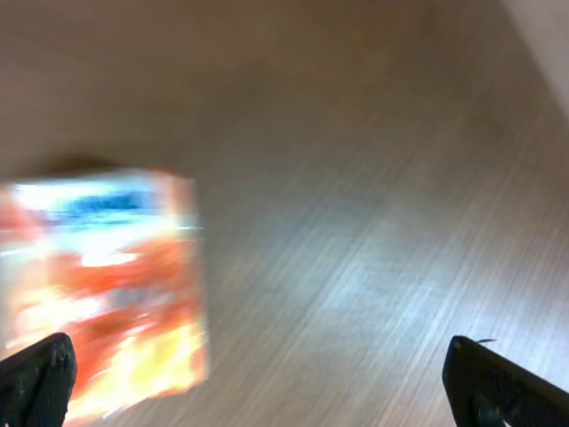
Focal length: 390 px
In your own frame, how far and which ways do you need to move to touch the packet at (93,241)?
The move is 5.7cm left, 0.7cm up and 4.4cm forward.
